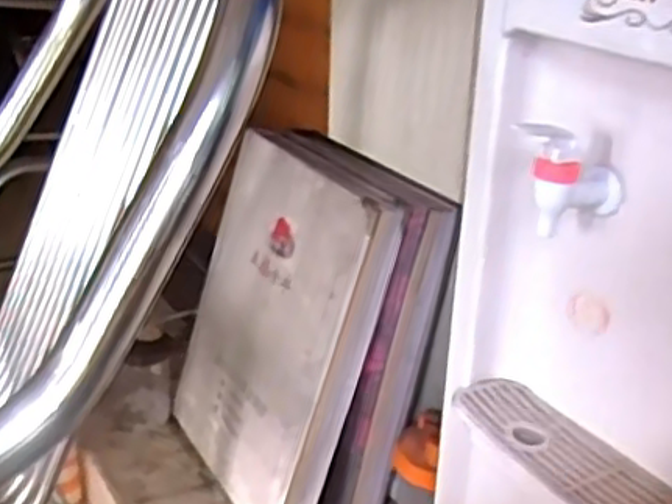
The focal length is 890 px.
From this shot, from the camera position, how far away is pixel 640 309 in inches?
21.76

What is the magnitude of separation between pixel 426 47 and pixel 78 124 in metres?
0.362

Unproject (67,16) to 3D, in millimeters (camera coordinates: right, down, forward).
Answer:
(-242, -212, 783)

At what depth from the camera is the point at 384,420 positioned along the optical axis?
1.038 metres

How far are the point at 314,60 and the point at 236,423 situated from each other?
23.29 inches

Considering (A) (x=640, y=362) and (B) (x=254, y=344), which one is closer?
(A) (x=640, y=362)

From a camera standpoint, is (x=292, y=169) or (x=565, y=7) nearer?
(x=565, y=7)

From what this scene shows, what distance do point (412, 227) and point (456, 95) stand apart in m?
0.145

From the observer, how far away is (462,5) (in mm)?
831

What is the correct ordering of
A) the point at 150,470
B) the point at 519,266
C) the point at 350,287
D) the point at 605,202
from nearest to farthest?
the point at 605,202, the point at 519,266, the point at 350,287, the point at 150,470

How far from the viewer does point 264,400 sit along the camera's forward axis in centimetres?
108.0

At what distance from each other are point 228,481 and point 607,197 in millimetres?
730

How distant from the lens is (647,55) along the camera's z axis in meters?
0.447

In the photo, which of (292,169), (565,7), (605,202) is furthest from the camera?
(292,169)

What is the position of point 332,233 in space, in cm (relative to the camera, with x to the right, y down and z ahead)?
(-0.4, -2.1, 98.3)

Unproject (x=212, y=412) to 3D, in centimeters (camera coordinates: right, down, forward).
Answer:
(-16.2, 21.0, 117.0)

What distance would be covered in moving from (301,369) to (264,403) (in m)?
0.100

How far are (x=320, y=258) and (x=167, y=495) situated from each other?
0.379 meters

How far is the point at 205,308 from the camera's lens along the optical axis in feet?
4.025

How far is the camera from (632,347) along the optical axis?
0.562 m

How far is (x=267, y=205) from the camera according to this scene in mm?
1094

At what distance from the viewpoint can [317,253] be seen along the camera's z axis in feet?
3.314

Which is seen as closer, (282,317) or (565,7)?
(565,7)
